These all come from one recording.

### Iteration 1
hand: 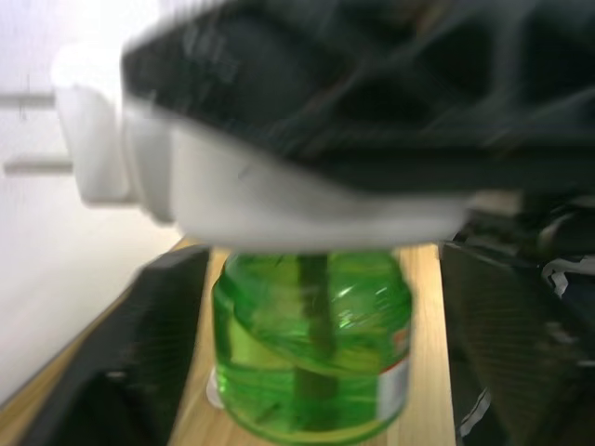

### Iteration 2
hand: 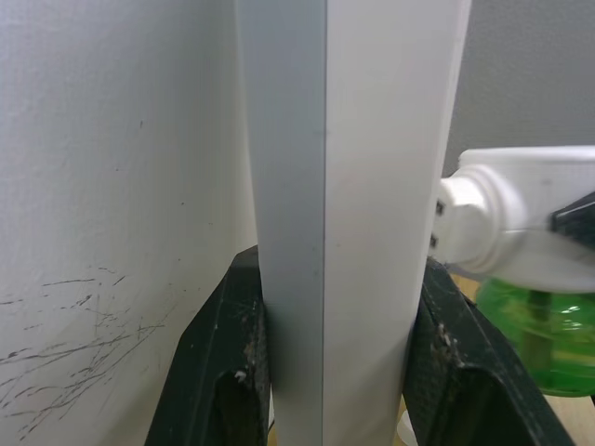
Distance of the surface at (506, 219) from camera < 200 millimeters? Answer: Yes
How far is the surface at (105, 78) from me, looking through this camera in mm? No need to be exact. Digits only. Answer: 80
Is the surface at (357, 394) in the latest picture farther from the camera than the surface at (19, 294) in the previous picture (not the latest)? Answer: No
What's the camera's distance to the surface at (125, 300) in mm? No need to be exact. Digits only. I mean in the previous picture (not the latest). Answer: 68
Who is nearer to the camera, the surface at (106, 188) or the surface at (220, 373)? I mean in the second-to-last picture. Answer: surface at (106, 188)
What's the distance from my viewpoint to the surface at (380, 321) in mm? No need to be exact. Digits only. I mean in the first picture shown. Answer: 78
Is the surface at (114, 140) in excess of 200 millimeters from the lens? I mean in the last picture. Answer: No
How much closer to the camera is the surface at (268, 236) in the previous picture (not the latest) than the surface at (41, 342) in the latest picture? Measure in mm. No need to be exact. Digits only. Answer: 20
